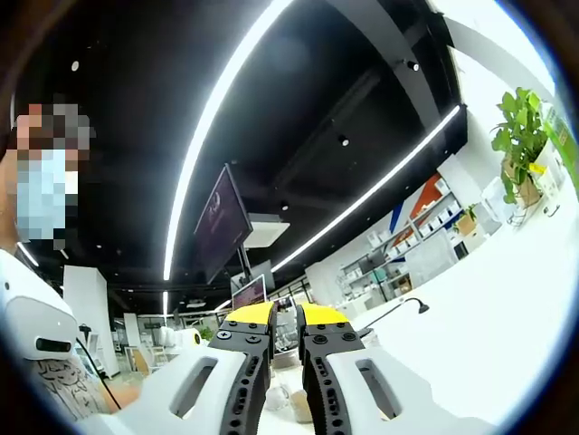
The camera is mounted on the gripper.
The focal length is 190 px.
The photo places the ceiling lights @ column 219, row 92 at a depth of 1.3 meters.
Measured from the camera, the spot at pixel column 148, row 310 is 4.8 meters away.
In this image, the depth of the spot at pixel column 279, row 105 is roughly 2.0 meters.
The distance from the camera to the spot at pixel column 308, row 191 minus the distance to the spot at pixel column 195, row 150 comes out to 1.8 meters.
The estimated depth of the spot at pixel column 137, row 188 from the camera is 2.2 meters.
